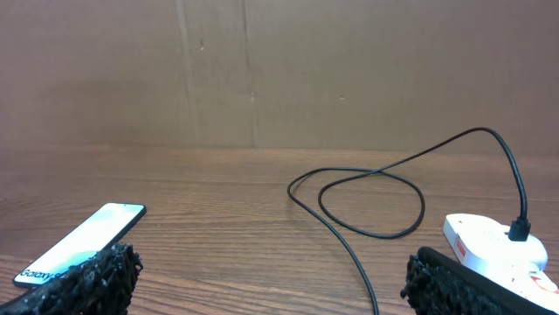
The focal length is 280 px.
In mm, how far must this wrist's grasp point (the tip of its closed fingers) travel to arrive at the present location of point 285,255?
269

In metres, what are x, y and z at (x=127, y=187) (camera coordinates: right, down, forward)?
(-0.275, 0.058, 0.520)

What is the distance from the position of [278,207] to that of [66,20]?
632 millimetres

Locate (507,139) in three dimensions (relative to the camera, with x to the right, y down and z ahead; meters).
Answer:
(0.460, -0.033, 0.559)

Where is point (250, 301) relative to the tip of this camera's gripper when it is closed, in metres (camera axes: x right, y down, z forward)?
(-0.028, 0.116, 0.198)

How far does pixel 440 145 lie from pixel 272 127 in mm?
348

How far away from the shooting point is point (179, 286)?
31.4cm

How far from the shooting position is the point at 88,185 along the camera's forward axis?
53.5 cm

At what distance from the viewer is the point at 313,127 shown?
2.034ft

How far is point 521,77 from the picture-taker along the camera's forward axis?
513 millimetres

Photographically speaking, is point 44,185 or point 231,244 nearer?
point 231,244

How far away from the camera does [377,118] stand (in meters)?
0.588

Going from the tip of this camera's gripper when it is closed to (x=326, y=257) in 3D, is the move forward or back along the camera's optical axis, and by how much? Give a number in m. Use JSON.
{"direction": "forward", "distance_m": 0.247}

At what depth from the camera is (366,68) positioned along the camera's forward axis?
0.555 metres

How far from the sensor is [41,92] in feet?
2.326

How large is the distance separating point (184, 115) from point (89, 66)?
0.251m

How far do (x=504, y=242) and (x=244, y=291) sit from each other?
264 millimetres

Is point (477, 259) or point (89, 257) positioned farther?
point (89, 257)

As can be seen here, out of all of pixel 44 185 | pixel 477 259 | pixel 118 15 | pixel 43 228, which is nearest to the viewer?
pixel 477 259

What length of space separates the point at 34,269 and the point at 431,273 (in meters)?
0.434

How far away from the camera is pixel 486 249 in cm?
26.9

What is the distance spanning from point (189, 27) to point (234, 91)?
0.158 m

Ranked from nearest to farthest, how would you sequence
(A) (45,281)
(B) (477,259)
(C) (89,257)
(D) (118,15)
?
(B) (477,259) → (A) (45,281) → (C) (89,257) → (D) (118,15)

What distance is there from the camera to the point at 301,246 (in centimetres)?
36.2

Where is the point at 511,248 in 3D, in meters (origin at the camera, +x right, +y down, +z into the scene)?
(0.221, 0.086, 0.264)

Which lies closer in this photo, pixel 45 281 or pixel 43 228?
pixel 45 281

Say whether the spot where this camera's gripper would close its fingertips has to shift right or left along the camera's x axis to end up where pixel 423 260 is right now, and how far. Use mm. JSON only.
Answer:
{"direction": "right", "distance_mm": 47}
